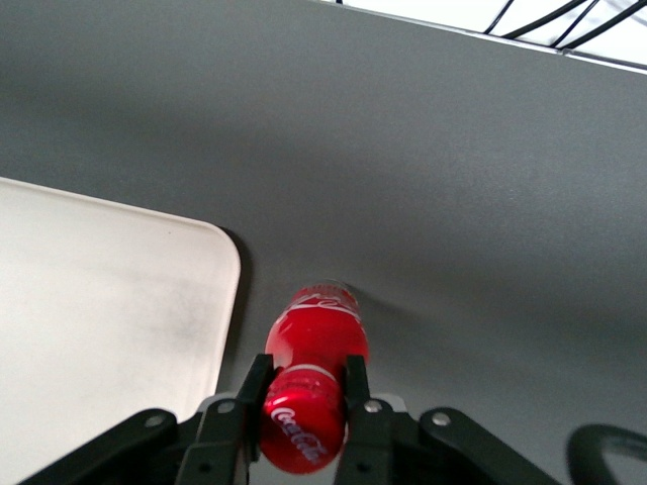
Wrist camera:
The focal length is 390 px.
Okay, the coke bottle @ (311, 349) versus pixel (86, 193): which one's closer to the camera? The coke bottle @ (311, 349).
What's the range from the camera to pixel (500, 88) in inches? ~11.5 in.
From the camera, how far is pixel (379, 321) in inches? ~11.8 in.
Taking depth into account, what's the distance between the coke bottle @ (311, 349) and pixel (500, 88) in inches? ~10.0 in.
